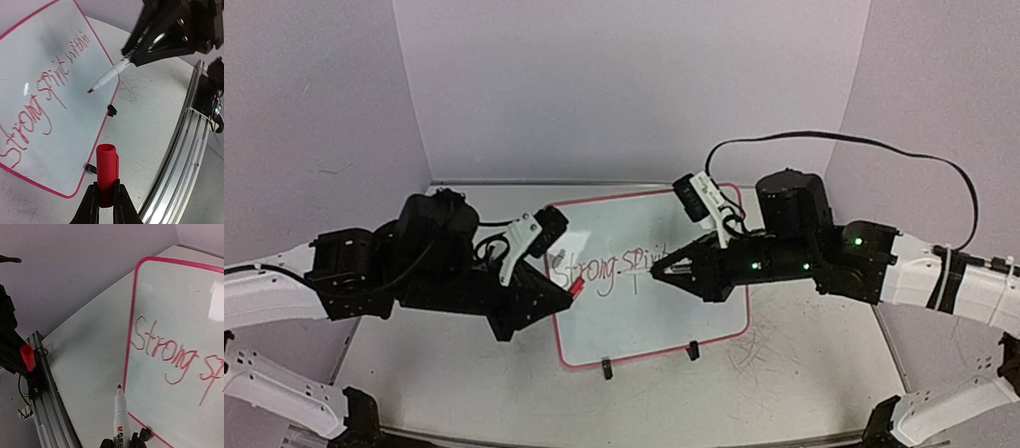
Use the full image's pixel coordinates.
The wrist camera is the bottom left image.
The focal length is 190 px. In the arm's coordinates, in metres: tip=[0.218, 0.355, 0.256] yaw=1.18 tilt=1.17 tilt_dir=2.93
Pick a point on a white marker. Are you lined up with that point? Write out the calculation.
White marker: at (121, 431)
Going straight down, the gripper lands at: (126, 445)
Error right in the image ≈ -0.001 m
Error up in the image ≈ 0.008 m
Image right, in the arm's axes = (cos(yaw), sin(yaw)) = (cos(1.18), sin(1.18)) = (0.381, 0.925)
Image up, in the arm's axes = (-sin(yaw), cos(yaw)) = (-0.925, 0.381)
Move = error right × image right + error up × image up = -0.001 × (0.381, 0.925) + 0.008 × (-0.925, 0.381) = (-0.008, 0.002) m
Target = tip + move = (0.218, 0.355) + (-0.008, 0.002) = (0.210, 0.357) m
Length of the move = √((-0.008)² + 0.002²) = 0.008 m
Lined up (within 0.02 m)? 0.008 < 0.02, so yes
